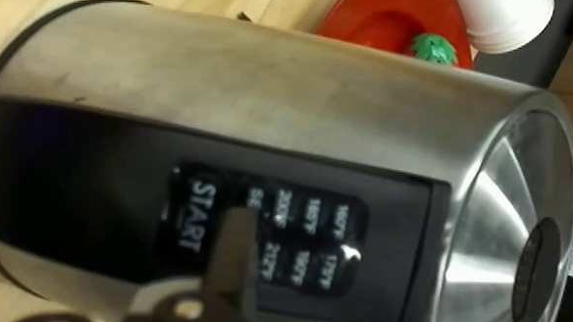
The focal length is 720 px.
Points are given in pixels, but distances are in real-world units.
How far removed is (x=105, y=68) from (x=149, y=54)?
18 mm

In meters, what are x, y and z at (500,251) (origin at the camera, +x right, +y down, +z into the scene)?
(0.064, 0.027, 0.212)

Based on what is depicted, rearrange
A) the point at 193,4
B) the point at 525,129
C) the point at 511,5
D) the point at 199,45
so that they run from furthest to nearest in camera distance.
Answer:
the point at 511,5 → the point at 193,4 → the point at 199,45 → the point at 525,129

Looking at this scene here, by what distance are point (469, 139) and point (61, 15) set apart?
217mm

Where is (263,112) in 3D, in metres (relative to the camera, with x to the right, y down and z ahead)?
(-0.007, -0.016, 0.234)

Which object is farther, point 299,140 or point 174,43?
point 174,43

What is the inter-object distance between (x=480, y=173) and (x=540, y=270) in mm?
60

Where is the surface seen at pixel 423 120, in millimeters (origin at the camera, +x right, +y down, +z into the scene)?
(41, -12, 211)

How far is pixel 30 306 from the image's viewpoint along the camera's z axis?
36.4 centimetres

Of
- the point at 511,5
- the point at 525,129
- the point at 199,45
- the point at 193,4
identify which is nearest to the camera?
the point at 525,129

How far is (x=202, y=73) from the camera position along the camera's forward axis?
260 millimetres

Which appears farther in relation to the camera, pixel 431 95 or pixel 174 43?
pixel 174 43

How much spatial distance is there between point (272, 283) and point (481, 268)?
0.067 meters

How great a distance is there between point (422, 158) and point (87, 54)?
0.158 metres

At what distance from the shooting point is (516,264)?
0.726 ft

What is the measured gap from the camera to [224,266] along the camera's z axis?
0.133 m

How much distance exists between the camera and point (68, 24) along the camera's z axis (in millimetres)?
326

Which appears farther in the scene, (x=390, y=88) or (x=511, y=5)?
(x=511, y=5)

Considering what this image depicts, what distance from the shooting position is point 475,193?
0.199 meters

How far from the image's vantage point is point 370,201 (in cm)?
17.8

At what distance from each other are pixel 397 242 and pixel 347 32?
33.1cm

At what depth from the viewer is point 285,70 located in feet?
0.812

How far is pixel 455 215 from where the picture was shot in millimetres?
192
